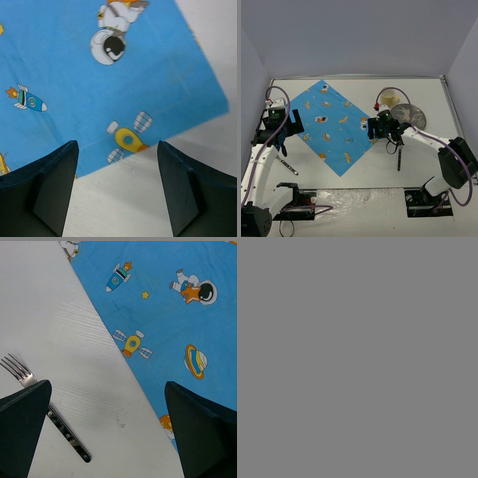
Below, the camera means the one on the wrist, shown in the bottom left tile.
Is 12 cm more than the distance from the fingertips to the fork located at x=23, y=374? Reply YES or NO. NO.
